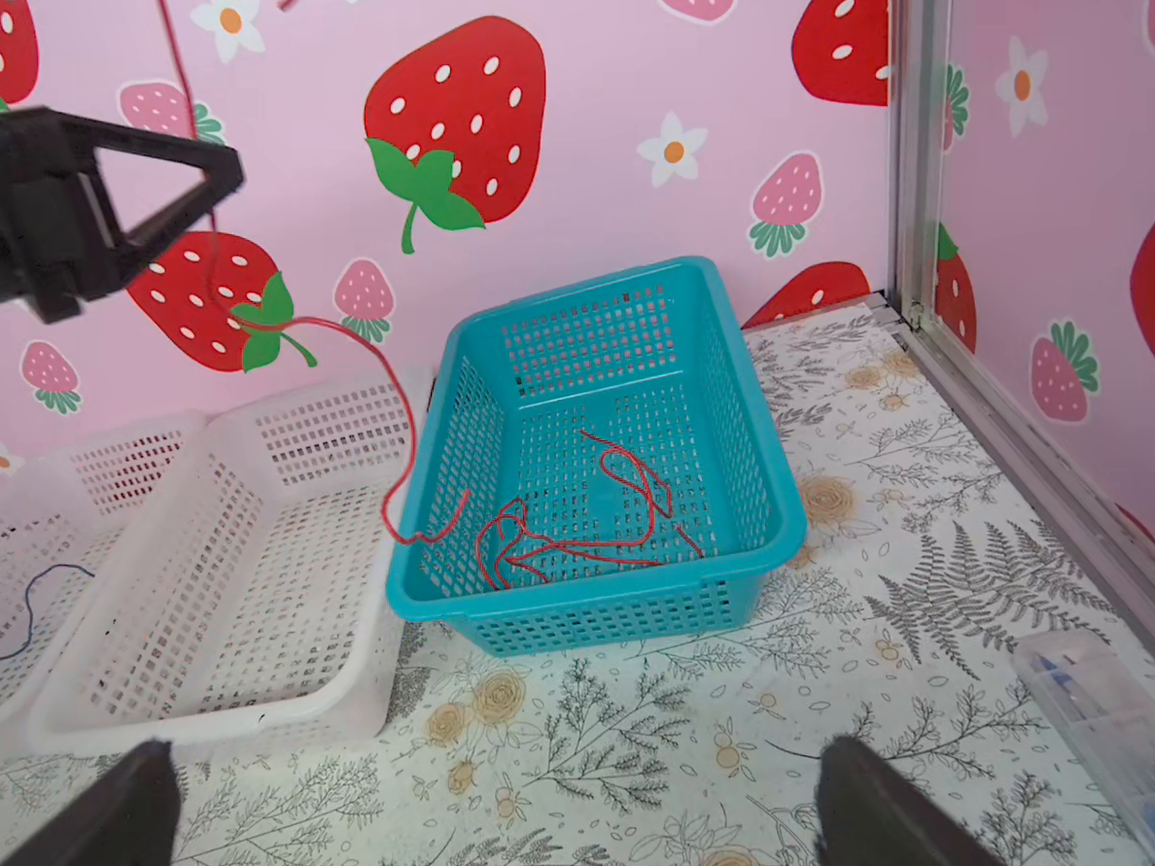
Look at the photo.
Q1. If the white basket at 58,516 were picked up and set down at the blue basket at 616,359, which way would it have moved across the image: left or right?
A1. Right.

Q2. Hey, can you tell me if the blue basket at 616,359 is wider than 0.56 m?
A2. No.

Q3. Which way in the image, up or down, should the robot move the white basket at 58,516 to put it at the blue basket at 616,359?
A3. Up.

